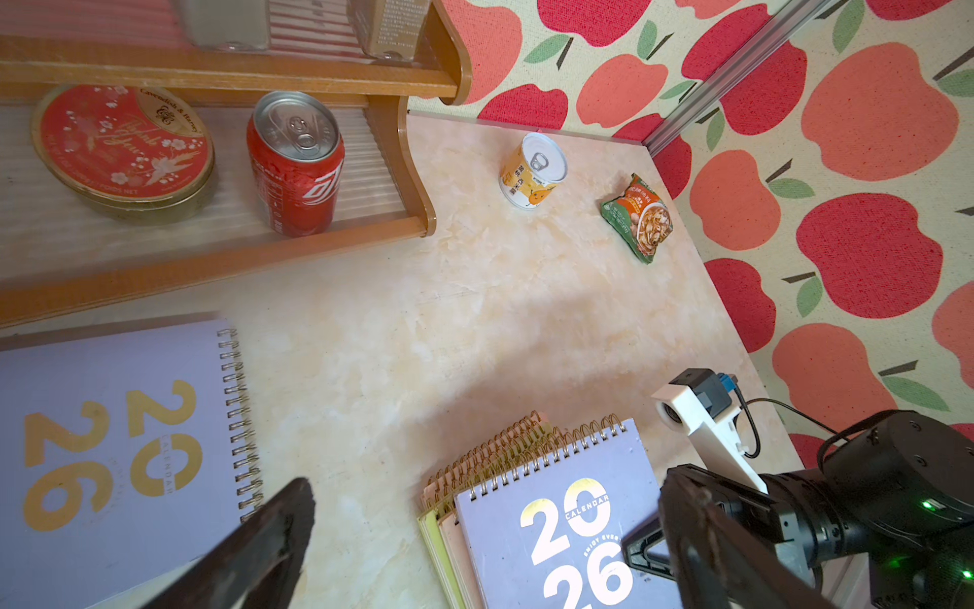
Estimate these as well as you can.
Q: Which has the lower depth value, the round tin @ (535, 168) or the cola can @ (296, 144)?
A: the cola can
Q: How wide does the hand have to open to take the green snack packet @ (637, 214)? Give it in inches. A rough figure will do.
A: 4 inches
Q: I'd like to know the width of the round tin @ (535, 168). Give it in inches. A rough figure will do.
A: 3 inches
